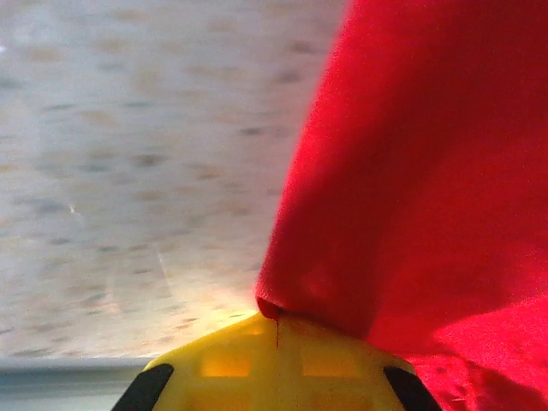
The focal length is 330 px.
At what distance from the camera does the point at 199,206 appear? 0.062 metres
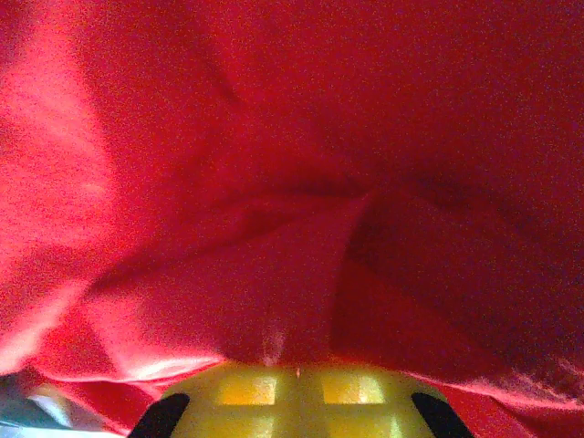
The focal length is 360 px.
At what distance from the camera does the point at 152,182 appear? 0.120 metres
